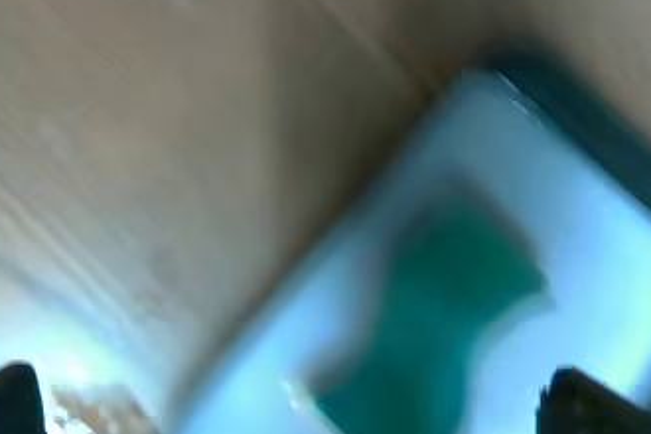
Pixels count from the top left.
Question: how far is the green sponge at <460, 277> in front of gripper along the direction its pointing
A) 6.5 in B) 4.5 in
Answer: A)

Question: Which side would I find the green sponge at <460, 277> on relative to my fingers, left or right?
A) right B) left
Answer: A)

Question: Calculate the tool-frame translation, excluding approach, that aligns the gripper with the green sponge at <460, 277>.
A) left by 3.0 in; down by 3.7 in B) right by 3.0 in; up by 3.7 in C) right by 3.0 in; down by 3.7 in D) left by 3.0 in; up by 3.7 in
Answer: C)

